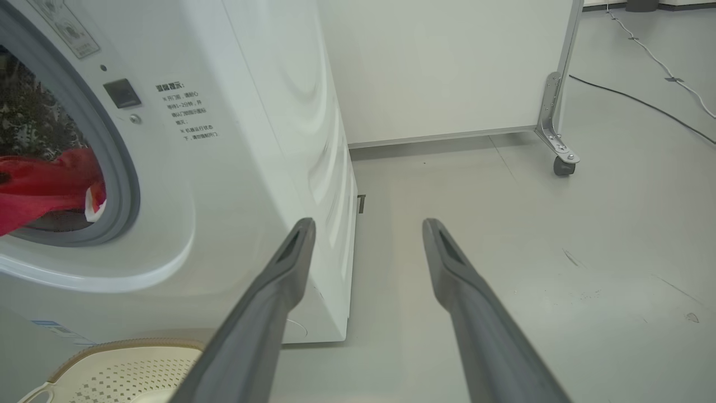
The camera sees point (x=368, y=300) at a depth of 0.58 metres.
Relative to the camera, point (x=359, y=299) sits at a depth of 0.59 metres.
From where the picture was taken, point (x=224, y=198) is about 0.27 metres away.
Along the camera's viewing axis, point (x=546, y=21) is 0.66 metres out.
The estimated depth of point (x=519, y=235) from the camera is 0.64 metres.
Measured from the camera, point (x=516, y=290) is 0.54 metres away.
